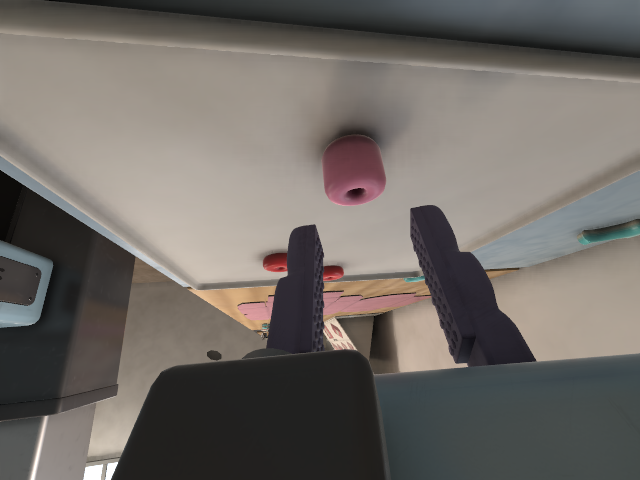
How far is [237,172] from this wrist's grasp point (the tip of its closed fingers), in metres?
0.05

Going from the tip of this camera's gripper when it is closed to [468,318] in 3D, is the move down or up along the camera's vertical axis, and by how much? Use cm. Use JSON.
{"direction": "down", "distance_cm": 2.1}

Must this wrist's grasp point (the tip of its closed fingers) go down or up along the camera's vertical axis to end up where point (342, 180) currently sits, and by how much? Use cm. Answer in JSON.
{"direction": "up", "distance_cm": 2.3}

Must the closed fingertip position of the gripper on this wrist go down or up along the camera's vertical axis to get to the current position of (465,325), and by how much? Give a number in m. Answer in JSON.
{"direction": "down", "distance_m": 0.023}

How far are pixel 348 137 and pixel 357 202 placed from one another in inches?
1.12

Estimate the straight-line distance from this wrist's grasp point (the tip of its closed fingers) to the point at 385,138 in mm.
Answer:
52

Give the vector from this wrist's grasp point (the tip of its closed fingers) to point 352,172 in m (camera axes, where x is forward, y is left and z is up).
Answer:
(-0.011, -0.012, 0.025)

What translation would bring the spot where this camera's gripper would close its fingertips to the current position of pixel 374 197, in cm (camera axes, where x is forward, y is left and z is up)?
(0.4, -2.4, 1.8)

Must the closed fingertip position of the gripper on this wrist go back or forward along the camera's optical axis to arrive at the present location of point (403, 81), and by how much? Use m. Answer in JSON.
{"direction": "back", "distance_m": 0.024}

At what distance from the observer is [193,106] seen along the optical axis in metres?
0.10

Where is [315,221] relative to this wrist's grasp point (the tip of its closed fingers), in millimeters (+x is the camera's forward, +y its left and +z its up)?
(78, 4, 12)

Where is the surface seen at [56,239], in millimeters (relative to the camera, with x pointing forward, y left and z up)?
(356, 341, 1)

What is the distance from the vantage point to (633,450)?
0.125ft

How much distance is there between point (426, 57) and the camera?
0.260 ft

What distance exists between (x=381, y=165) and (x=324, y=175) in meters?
0.02

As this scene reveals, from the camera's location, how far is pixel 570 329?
401mm

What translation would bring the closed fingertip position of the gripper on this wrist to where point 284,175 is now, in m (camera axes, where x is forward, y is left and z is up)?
(0.022, 0.019, 0.032)

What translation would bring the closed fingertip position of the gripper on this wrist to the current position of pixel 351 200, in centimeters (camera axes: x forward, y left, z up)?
(0.5, -1.4, 1.7)

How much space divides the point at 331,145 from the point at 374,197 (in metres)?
0.03

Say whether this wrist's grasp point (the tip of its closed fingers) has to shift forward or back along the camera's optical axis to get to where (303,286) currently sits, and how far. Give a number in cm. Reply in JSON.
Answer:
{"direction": "back", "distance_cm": 2.8}
